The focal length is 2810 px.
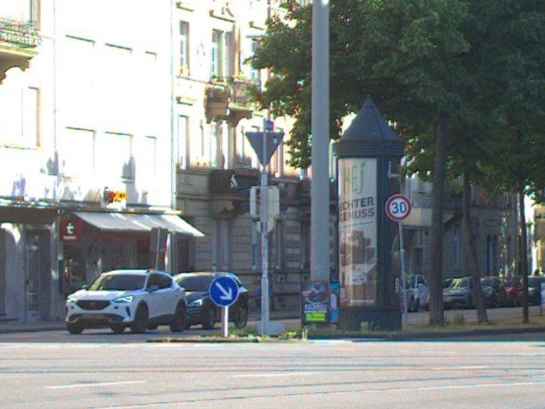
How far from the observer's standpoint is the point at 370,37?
226 feet

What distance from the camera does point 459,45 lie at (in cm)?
6758

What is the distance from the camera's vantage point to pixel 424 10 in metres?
68.0

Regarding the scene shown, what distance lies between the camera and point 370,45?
7084 centimetres

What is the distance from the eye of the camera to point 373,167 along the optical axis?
214 feet

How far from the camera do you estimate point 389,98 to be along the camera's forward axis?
7049 centimetres

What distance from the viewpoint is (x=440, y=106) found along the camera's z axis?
232 feet

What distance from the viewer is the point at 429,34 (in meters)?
66.4

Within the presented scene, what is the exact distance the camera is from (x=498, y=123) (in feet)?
245
